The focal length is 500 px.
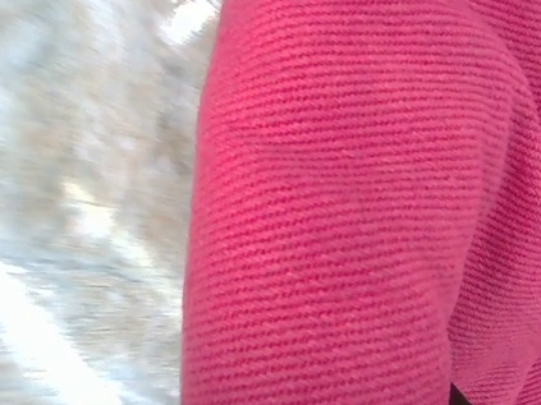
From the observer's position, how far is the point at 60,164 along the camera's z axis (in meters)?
0.141

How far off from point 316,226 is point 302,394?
0.020 metres

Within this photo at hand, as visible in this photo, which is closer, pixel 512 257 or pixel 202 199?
pixel 202 199

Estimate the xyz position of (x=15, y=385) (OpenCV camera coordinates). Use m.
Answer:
(-0.068, 0.049, 0.142)

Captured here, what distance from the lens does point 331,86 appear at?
0.231 ft

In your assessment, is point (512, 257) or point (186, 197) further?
point (186, 197)

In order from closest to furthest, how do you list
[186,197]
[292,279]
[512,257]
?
[292,279], [512,257], [186,197]

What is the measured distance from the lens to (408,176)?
0.070 m

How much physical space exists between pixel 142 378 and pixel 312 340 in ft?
0.312

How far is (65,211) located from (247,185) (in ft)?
0.298

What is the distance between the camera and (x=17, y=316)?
14.2cm

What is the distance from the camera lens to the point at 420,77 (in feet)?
0.243

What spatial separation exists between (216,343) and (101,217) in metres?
0.089

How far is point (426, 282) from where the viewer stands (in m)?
0.068

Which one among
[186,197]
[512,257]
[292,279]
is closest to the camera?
[292,279]

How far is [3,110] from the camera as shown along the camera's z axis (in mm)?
142

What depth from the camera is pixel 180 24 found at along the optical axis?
0.140m

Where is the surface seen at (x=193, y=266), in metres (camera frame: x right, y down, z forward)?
(-0.010, 0.009, 0.069)

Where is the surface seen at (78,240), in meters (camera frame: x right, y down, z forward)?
(-0.052, 0.010, 0.141)

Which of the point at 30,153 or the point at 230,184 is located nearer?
the point at 230,184

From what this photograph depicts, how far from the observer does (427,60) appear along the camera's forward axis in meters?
0.075

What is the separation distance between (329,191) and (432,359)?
26 mm
